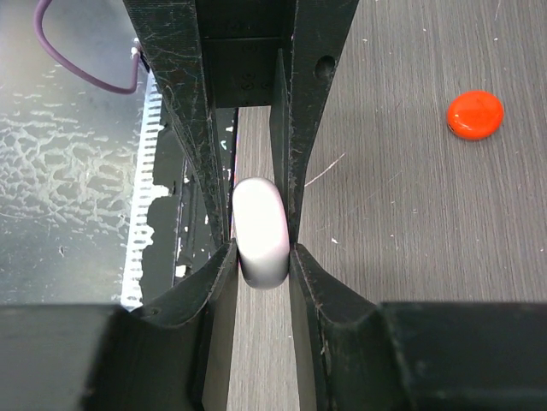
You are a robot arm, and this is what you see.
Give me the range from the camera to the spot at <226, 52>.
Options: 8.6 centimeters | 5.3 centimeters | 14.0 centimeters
14.0 centimeters
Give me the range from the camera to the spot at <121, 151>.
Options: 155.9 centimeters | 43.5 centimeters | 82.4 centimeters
43.5 centimeters
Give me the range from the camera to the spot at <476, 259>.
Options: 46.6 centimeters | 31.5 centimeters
31.5 centimeters
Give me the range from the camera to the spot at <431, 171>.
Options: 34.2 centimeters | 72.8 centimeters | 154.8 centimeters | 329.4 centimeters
34.2 centimeters
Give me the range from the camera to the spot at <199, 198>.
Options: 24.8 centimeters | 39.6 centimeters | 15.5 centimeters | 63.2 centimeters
39.6 centimeters
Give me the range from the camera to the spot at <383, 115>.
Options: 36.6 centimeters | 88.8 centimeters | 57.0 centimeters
36.6 centimeters
